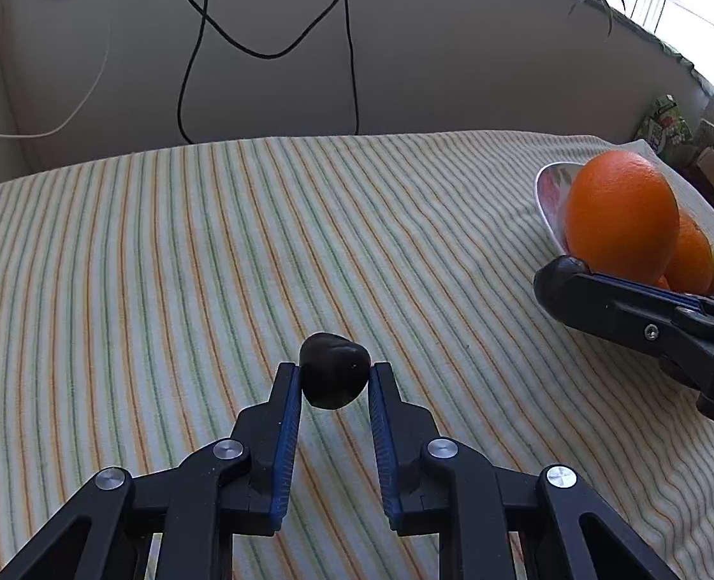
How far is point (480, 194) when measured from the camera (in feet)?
0.844

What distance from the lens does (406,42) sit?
0.419m

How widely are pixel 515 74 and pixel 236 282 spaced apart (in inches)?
22.06

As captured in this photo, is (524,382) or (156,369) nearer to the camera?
(156,369)

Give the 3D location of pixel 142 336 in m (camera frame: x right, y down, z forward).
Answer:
(-0.090, 0.020, 0.147)

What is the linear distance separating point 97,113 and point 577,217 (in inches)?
17.92

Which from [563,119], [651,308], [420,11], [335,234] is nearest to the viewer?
[651,308]

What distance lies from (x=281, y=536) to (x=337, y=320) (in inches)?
3.67

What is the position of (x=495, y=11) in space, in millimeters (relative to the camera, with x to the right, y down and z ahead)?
(196, -377, 414)

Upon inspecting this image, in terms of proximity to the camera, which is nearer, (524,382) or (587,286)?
(587,286)

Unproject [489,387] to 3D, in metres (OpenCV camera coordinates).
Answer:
(0.058, 0.043, 0.161)

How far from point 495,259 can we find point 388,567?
6.66 inches

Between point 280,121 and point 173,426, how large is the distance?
1.342 feet

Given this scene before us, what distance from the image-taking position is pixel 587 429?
0.151 metres

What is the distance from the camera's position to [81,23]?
25.0 centimetres

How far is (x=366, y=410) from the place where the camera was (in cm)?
14.7

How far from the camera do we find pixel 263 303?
0.560ft

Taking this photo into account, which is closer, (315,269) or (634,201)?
(634,201)

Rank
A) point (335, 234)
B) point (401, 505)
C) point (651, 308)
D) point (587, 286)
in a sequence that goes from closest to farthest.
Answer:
point (401, 505)
point (651, 308)
point (587, 286)
point (335, 234)

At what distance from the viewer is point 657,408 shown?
0.162 m

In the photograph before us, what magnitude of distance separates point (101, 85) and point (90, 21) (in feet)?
0.250

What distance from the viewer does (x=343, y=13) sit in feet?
1.189

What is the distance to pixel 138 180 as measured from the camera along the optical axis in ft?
0.681
